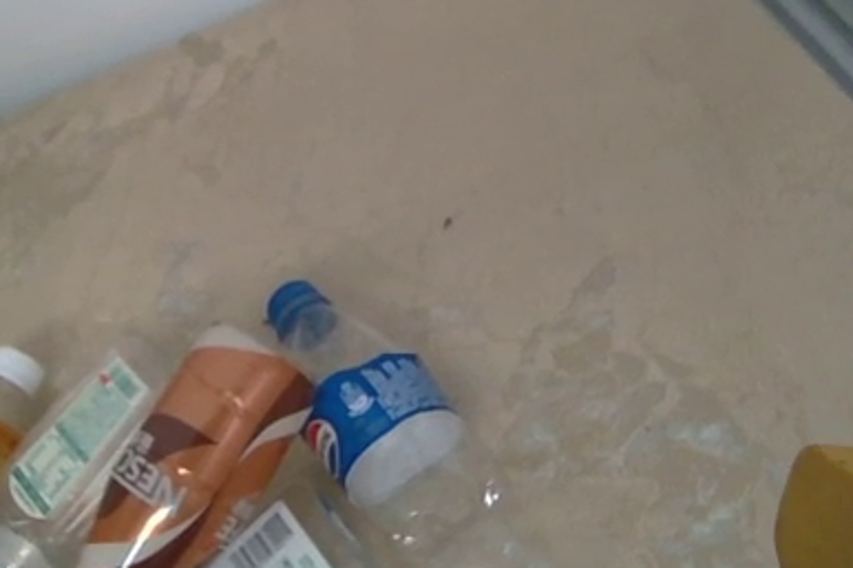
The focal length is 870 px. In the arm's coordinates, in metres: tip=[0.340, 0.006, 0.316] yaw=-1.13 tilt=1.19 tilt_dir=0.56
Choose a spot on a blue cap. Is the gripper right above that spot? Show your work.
Blue cap: at (292, 299)
Going straight down, the gripper lands: below the picture
Gap right in the picture ≈ -0.112 m
Gap up in the picture ≈ 0.201 m
Picture right, in the arm's axes = (cos(yaw), sin(yaw)) = (cos(-1.13), sin(-1.13)) = (0.427, -0.904)
Picture up, in the arm's axes = (-sin(yaw), cos(yaw)) = (0.904, 0.427)
Move = gap right × picture right + gap up × picture up = -0.112 × (0.427, -0.904) + 0.201 × (0.904, 0.427) = (0.134, 0.187) m
Goal = tip + move = (0.340, 0.006) + (0.134, 0.187) = (0.474, 0.193) m
Length of the move = √(0.134² + 0.187²) = 0.230 m
Lined up (within 0.02 m)? 0.230 ≥ 0.02, so no
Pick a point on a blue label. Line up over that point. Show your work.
Blue label: at (361, 403)
Going straight down, the gripper lands: below the picture
Gap right in the picture ≈ -0.072 m
Gap up in the picture ≈ 0.133 m
Picture right, in the arm's axes = (cos(yaw), sin(yaw)) = (cos(-1.13), sin(-1.13)) = (0.427, -0.904)
Picture up, in the arm's axes = (-sin(yaw), cos(yaw)) = (0.904, 0.427)
Move = gap right × picture right + gap up × picture up = -0.072 × (0.427, -0.904) + 0.133 × (0.904, 0.427) = (0.089, 0.122) m
Goal = tip + move = (0.340, 0.006) + (0.089, 0.122) = (0.429, 0.128) m
Length of the move = √(0.089² + 0.122²) = 0.151 m
Lined up already (within 0.02 m)? 0.151 ≥ 0.02, so no
